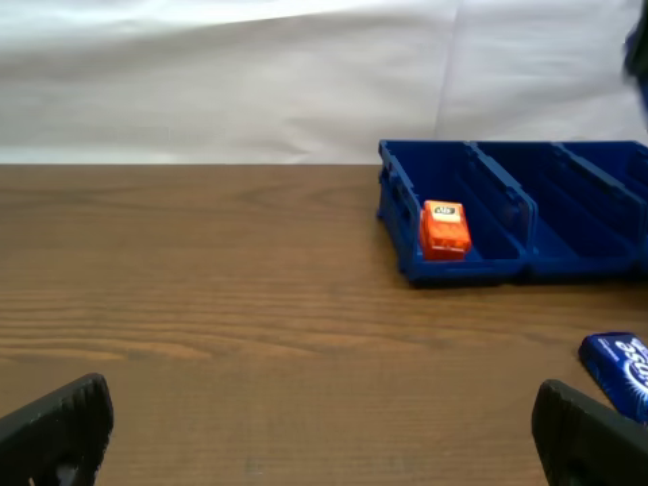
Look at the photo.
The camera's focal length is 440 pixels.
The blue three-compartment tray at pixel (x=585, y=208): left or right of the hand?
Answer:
Right
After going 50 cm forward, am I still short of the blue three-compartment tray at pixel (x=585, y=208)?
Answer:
No
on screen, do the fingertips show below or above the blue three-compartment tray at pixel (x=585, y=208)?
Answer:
Below
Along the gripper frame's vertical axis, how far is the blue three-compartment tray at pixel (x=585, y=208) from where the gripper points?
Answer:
Down by 8.5 cm
